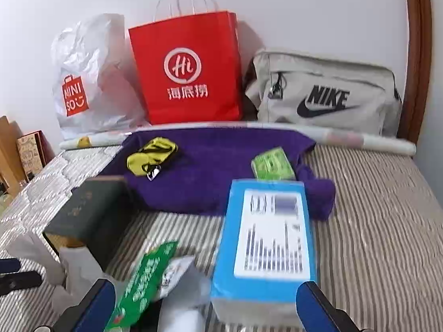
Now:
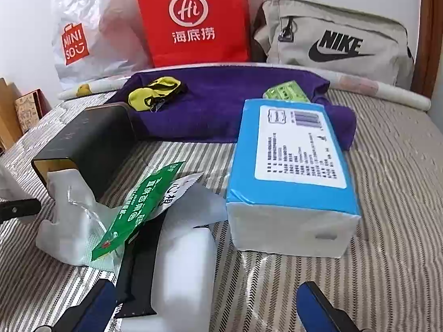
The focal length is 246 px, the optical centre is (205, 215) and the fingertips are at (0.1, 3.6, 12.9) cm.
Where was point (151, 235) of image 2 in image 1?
[153, 314]
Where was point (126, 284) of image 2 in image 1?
out of view
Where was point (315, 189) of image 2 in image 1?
[283, 284]
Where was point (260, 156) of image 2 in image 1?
[240, 252]
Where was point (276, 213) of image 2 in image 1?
[250, 304]
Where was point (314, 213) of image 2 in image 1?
[281, 304]
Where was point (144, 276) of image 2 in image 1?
out of view
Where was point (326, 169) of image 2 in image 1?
[295, 263]
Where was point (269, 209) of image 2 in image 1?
[244, 302]
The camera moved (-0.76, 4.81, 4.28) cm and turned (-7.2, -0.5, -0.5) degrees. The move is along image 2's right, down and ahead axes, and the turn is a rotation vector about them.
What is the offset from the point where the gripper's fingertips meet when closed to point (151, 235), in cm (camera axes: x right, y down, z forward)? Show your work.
Match in image 1: (153, 314)
Lens distortion: too large to triangulate
Estimated depth ≈ 17.3 cm
Right of the camera = (x - centre x) * depth / focal length = (151 - 205) * 17.3 / 246 = -3.8 cm
Down from the camera = (y - centre y) * depth / focal length = (235 - 215) * 17.3 / 246 = 1.4 cm
Offset = (right, down, depth) - fingertips = (-3.8, 1.4, 17.3) - (0.1, 3.6, 12.9) = (-3.9, -2.2, 4.4) cm
Would the fingertips close on that exact spot? no
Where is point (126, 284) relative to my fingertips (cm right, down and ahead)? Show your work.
Match in image 1: out of view, so can't triangulate
Estimated depth ≈ 14.7 cm
Right of the camera ≈ -5.0 cm
Down from the camera ≈ 4.4 cm
Offset = (right, down, depth) - fingertips = (-5.0, 4.4, 14.7) - (0.1, 3.6, 12.9) = (-5.1, 0.8, 1.8) cm
Would the fingertips close on that exact spot? no
